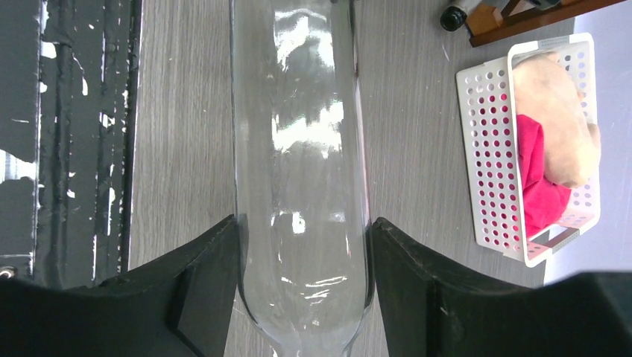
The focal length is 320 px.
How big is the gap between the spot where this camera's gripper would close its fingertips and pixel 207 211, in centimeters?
19.5

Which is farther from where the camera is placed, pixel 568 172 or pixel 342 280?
pixel 568 172

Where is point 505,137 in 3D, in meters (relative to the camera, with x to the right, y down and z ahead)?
(0.250, -0.059, 0.413)

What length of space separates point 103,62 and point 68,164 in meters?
0.090

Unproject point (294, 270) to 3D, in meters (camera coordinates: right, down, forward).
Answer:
(-0.007, 0.033, 0.122)

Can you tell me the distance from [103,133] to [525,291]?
312 mm

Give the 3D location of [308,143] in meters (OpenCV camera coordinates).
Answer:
(-0.001, -0.016, 0.137)

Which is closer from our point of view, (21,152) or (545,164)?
(21,152)

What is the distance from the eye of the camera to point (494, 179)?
17.50 inches

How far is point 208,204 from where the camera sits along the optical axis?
31.6cm

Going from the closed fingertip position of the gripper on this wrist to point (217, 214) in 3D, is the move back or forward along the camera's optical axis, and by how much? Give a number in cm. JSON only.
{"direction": "forward", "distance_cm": 17.1}

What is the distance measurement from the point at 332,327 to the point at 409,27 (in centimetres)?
40.7

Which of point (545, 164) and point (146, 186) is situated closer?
point (146, 186)

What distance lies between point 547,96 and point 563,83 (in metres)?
0.058

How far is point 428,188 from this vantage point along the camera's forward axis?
1.483 ft

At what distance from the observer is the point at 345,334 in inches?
4.68

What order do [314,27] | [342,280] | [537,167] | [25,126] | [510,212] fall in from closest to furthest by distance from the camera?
[342,280], [314,27], [25,126], [537,167], [510,212]

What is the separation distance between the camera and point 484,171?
45.6 centimetres

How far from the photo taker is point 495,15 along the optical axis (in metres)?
0.429

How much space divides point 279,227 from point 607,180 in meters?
0.690

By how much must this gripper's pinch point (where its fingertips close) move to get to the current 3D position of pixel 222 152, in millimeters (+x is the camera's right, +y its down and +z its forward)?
(-85, -47, 169)

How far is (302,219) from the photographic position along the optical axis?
127 millimetres

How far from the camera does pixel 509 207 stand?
0.436m

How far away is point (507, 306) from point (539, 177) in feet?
1.439

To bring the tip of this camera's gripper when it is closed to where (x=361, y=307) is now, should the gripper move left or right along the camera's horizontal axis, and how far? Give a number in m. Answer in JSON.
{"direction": "right", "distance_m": 0.022}

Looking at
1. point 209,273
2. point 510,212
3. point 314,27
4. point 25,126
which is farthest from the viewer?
point 510,212

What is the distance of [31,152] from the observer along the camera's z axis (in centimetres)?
24.7
